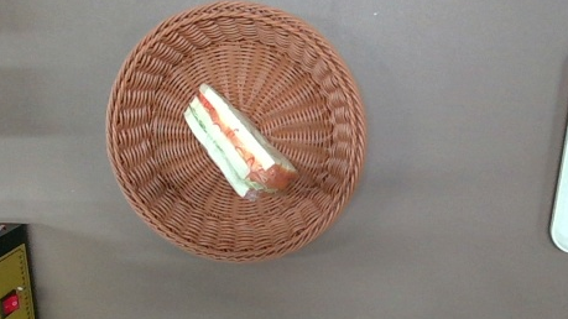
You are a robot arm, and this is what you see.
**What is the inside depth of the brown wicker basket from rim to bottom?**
42 millimetres

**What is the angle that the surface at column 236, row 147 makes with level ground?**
42°

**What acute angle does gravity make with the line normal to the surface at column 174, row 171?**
0°

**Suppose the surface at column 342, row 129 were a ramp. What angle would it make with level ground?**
61°

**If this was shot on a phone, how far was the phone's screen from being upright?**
80°

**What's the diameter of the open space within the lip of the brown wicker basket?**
275 millimetres

